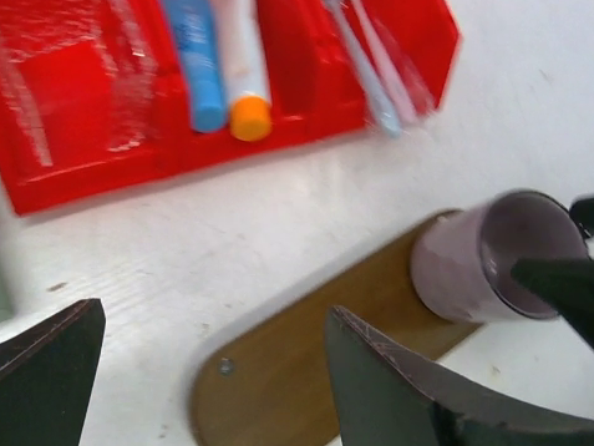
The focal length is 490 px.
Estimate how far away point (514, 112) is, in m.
0.484
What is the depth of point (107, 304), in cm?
36.1
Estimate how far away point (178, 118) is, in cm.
33.2
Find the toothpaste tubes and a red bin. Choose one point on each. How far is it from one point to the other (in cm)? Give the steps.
Toothpaste tubes: at (237, 41), depth ≈ 35.9 cm
Red bin: at (143, 172), depth ≈ 35.0 cm
Difference in the image plane ≈ 11.9 cm
Depth difference = 35.9 − 35.0 = 0.9 cm
Distance = √(difference in the image plane² + depth difference²) = √(11.9² + 0.9²) = 11.9 cm
